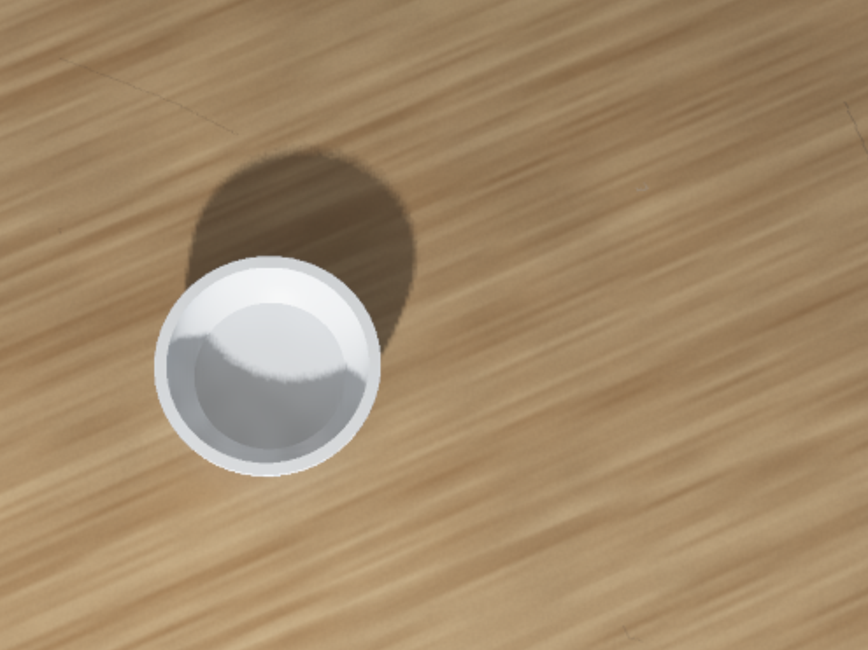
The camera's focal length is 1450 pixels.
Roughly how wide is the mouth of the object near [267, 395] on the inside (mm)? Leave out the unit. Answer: 45
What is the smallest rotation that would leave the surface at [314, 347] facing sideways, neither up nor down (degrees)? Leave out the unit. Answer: 90
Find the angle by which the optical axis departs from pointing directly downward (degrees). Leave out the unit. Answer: 17
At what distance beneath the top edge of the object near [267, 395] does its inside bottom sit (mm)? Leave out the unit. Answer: 10
